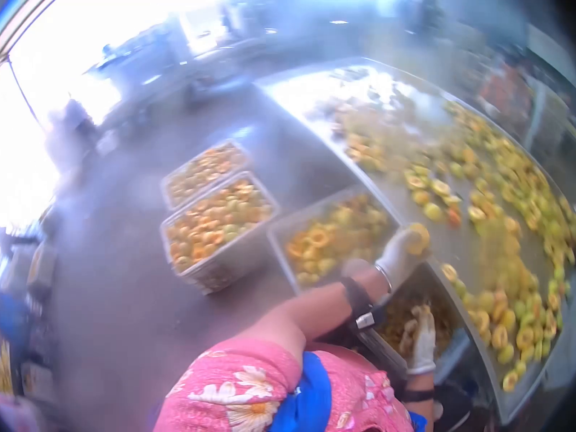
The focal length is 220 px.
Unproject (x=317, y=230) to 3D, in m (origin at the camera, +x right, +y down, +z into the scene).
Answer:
(0.106, 0.053, 0.784)

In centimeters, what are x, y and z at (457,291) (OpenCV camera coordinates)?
(43.1, 18.4, 41.0)

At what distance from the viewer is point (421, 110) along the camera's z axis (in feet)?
2.889

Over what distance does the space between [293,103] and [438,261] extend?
112.3 cm

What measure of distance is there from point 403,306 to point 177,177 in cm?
126.5

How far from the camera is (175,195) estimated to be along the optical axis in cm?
105.2

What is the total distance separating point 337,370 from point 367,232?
22.83 inches

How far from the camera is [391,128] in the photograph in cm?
82.3

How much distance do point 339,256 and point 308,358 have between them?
467 millimetres

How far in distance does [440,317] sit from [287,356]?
768 millimetres

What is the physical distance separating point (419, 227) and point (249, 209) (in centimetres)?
69.2

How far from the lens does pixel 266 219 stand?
0.902 metres

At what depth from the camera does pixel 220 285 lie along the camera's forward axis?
0.977 meters

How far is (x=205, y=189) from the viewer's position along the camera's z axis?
1054 mm

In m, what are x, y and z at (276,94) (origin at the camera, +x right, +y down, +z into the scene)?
(-0.073, -0.842, 1.372)

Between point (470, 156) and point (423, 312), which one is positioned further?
point (470, 156)

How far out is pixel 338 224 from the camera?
785 mm

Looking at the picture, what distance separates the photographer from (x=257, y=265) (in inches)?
38.66

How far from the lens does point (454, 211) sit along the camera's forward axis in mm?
551
